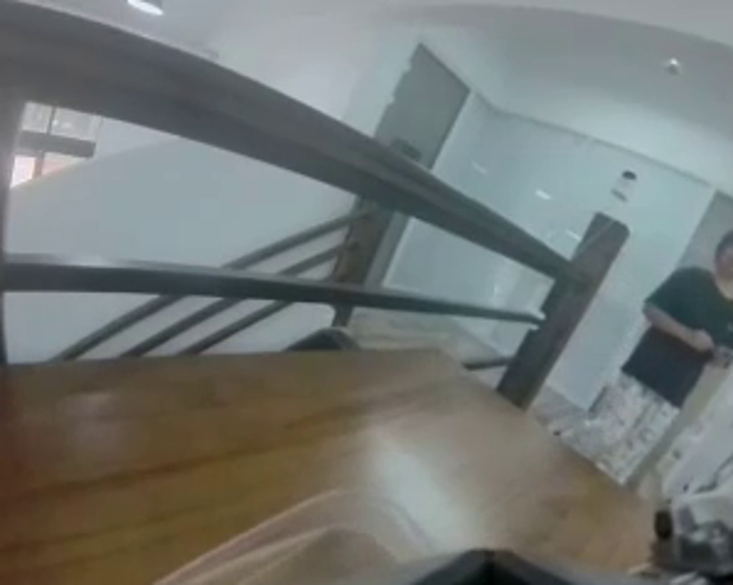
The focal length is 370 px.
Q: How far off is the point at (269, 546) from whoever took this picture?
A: Estimated at 0.23 meters.
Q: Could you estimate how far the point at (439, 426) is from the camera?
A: It's about 0.46 meters away.
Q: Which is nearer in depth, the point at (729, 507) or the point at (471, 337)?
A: the point at (729, 507)
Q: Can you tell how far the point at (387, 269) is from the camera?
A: Approximately 4.35 meters.
